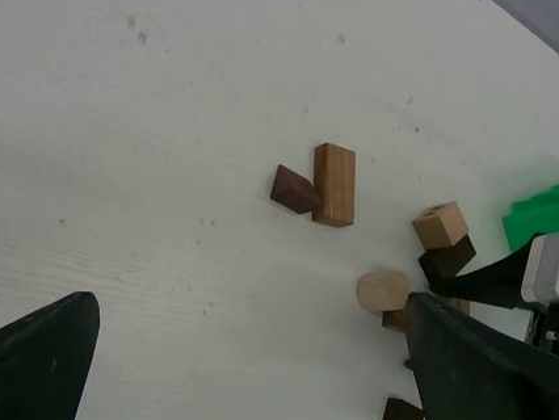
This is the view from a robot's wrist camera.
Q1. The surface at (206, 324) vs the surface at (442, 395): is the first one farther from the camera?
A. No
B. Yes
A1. B. Yes

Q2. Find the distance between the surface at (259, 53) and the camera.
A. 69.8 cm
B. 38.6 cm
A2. B. 38.6 cm

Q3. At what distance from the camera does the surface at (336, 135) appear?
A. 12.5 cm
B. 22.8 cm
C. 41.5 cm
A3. C. 41.5 cm

